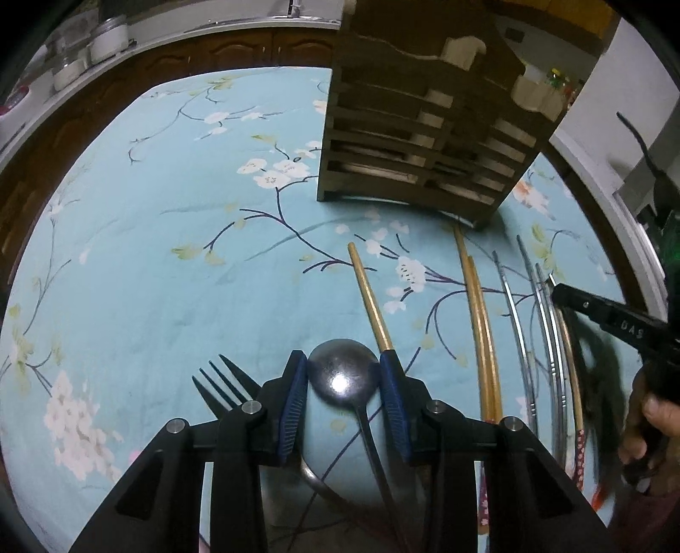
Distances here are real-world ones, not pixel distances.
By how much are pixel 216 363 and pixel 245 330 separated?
0.075ft

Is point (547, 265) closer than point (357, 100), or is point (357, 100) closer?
point (357, 100)

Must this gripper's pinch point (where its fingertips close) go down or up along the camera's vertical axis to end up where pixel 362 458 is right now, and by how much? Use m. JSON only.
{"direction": "down", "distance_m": 0.046}

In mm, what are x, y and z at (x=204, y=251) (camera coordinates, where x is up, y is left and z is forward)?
(24, 85, 142)

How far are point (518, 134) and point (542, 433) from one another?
202 mm

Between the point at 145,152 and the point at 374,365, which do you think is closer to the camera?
the point at 374,365

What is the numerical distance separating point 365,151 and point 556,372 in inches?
8.40

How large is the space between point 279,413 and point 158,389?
8.1 cm

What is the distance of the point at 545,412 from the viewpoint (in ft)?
0.434

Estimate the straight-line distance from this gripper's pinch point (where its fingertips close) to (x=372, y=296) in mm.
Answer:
40

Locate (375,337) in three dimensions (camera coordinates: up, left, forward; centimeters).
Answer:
(-2.4, -1.7, 13.8)

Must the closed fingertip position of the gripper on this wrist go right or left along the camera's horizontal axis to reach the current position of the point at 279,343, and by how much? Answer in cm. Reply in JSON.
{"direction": "left", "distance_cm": 3.2}

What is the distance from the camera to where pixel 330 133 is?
13.3 cm

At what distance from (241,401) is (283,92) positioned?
0.343 meters

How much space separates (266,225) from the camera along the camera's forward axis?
15.8 centimetres

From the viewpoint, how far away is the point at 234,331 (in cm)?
12.5

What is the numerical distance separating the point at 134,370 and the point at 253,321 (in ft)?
0.249

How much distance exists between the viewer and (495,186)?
6.31 inches

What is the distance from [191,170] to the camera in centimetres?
17.2

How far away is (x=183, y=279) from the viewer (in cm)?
13.2

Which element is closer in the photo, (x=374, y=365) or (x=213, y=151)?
(x=374, y=365)

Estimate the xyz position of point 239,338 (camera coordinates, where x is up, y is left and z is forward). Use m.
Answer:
(-0.024, 0.053, 0.124)

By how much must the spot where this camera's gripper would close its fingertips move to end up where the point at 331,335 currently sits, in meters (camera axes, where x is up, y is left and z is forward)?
(0.012, 0.006, 0.003)

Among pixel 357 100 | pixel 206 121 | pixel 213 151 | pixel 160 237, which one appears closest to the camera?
pixel 357 100

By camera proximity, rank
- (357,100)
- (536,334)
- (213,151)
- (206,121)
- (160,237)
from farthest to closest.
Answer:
(206,121), (213,151), (536,334), (160,237), (357,100)

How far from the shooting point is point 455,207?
0.182 metres

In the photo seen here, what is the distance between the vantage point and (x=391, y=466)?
0.108m
